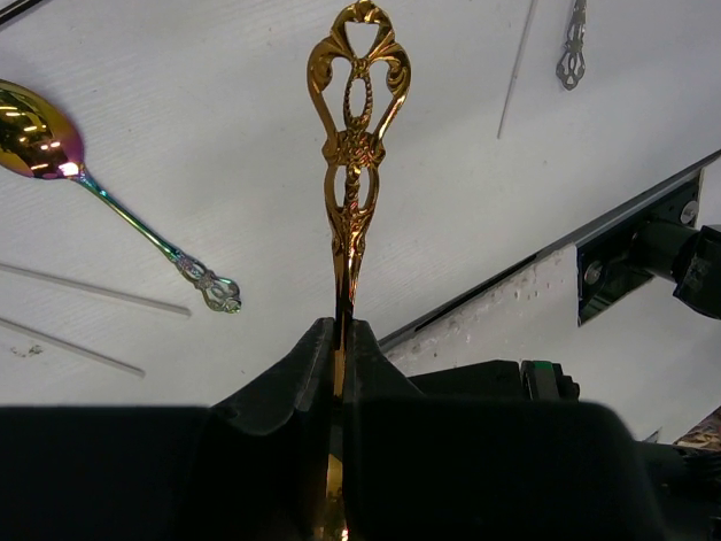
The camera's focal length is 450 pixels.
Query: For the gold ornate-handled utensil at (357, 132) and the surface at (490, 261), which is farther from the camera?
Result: That would be the surface at (490, 261).
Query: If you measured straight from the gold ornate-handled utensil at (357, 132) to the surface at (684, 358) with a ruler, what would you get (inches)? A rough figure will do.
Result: I'd say 33 in.
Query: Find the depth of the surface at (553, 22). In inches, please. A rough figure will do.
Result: The depth is 15 in.
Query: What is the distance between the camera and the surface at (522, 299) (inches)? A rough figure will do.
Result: Depth: 19 in.
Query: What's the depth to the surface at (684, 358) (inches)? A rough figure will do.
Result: I'd say 29 in.
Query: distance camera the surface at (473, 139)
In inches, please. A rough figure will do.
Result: The camera is 15 in from the surface at (473, 139).
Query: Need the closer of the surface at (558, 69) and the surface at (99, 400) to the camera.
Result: Looks like the surface at (99, 400).
